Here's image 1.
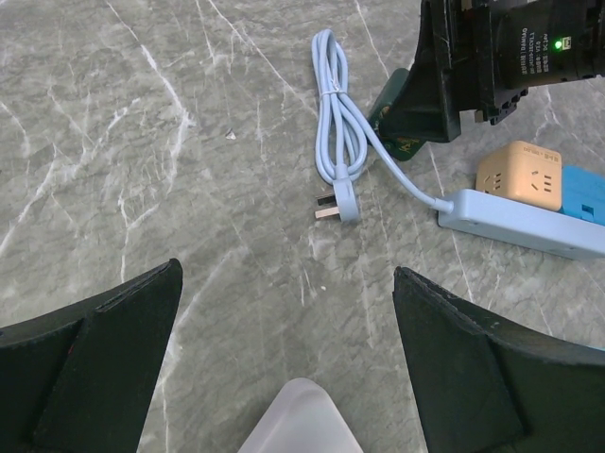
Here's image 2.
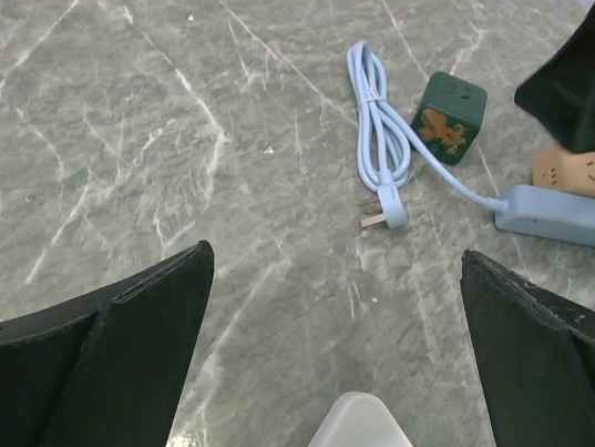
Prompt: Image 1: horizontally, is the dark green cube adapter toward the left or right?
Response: right

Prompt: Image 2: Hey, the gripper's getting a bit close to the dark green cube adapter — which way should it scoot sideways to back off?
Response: left

